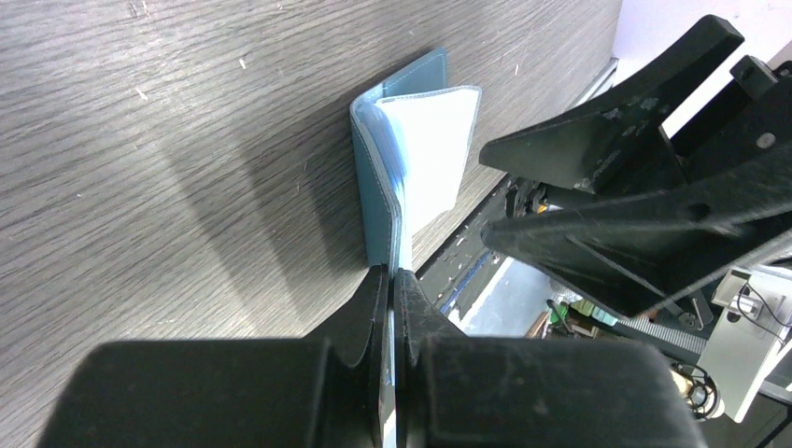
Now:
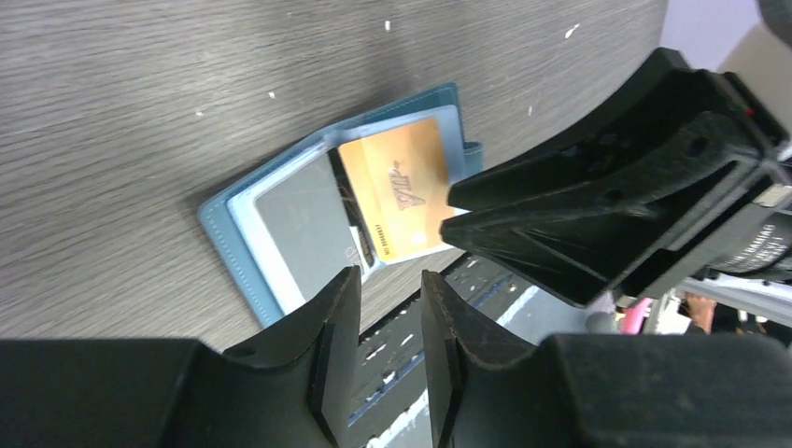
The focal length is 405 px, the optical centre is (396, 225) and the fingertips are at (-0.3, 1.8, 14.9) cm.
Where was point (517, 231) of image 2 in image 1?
[573, 240]
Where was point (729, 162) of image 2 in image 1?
out of view
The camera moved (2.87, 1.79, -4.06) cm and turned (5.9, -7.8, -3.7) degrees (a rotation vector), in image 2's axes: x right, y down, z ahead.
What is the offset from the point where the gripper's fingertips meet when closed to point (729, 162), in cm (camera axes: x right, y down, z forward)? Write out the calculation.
Same point in image 1: out of view, so can't triangulate
Estimated depth ~ 13.5 cm
Right of the camera ~ 11.3 cm
Down from the camera ~ -2.1 cm
Offset = (right, down, depth) - fingertips = (11.3, -2.1, 13.5) - (-0.3, 1.8, 14.9) = (11.6, -3.9, -1.4) cm
If I closed now, would that point be between the fingertips? no
